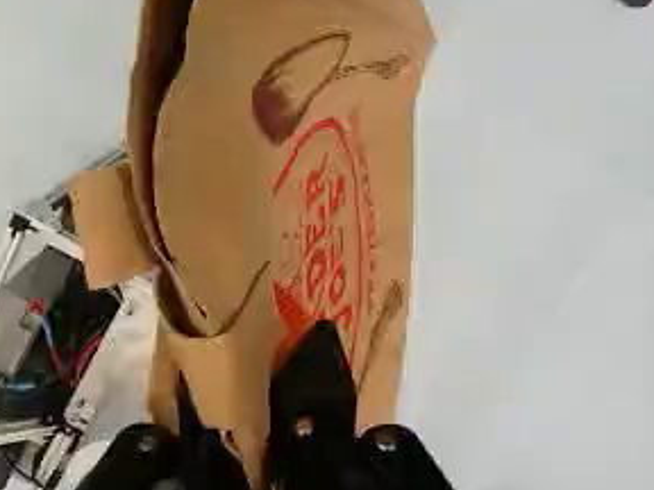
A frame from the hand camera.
<question>Between the spot at pixel (x=484, y=26) and the spot at pixel (x=650, y=352), how much farther out is the latter?
Options: 1.1ft | 2.0ft | 3.8ft</question>
<answer>1.1ft</answer>
<question>Between the spot at pixel (x=478, y=89) and the spot at pixel (x=562, y=414), how much farther out is the latter?
Options: 0.7ft | 1.0ft</question>
<answer>1.0ft</answer>
<question>Between the spot at pixel (x=430, y=257) and the spot at pixel (x=611, y=443), how much farther out is the latter?
Options: 0.7ft | 0.5ft</question>
<answer>0.7ft</answer>
